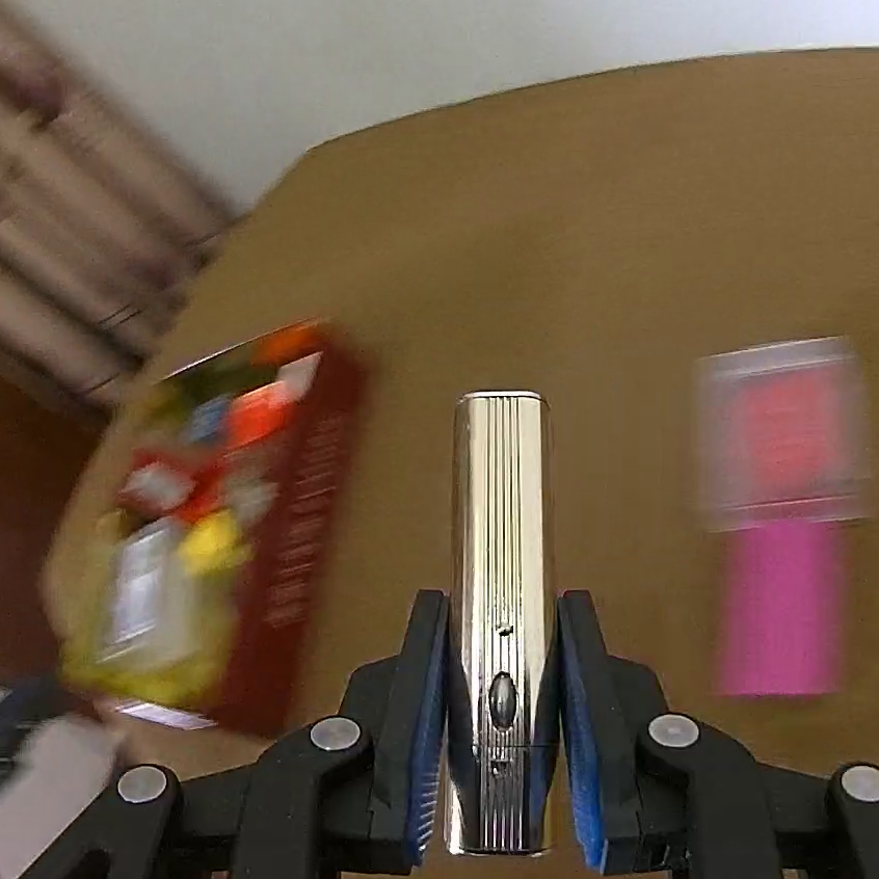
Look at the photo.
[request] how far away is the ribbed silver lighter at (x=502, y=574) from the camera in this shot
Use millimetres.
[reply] 108
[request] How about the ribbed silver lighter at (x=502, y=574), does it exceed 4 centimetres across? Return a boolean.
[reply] False
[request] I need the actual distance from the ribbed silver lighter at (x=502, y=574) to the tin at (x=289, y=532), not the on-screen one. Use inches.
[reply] 11.1
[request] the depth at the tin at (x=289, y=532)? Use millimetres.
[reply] 359
